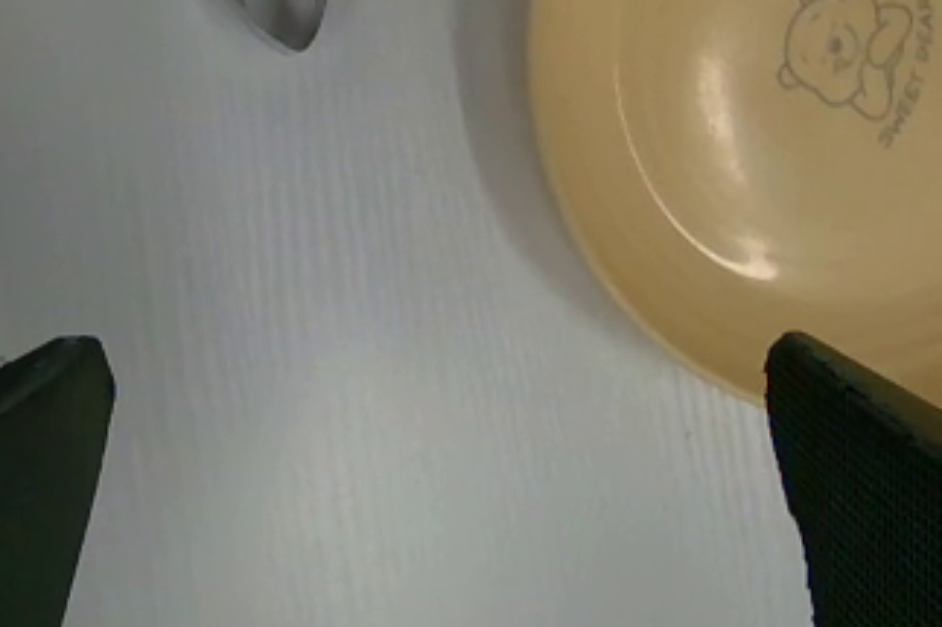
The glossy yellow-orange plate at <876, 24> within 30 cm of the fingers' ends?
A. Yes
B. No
A
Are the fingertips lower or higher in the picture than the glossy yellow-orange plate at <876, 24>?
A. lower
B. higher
A
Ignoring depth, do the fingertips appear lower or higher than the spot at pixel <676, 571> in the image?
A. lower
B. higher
B
